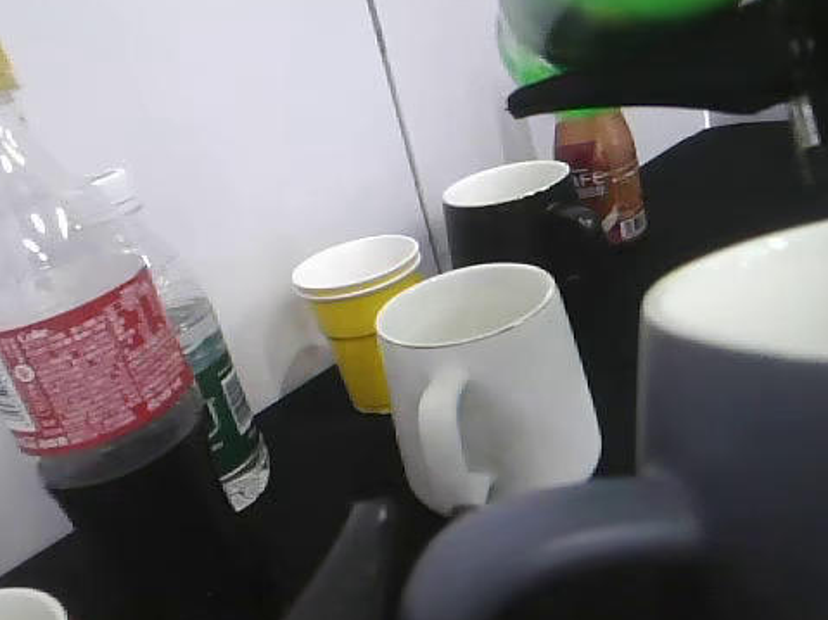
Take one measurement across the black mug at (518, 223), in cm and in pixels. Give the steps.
Actual size ≈ 9.0 cm
Edge pixels: (449, 234), (594, 213)
Size in the image = √((594 - 449)² + (234 - 213)²) = 147 px
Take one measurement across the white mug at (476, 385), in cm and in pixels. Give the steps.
Actual size ≈ 8.3 cm
Edge pixels: (393, 406), (579, 360)
Size in the image = √((579 - 393)² + (406 - 360)²) = 192 px
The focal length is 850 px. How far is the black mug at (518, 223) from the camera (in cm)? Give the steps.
Distance = focal length × actual size / size in the image = 850 × 9.0 / 147 = 52.0 cm
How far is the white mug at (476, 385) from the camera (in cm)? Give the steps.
Distance = focal length × actual size / size in the image = 850 × 8.3 / 192 = 36.7 cm
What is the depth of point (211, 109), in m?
0.484
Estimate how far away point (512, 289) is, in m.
0.398
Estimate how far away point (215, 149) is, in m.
0.488
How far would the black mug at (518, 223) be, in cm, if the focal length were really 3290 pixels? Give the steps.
Distance = focal length × actual size / size in the image = 3290 × 9.0 / 147 = 201.4 cm
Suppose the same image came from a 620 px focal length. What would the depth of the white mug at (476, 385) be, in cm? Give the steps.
Distance = focal length × actual size / size in the image = 620 × 8.3 / 192 = 26.8 cm
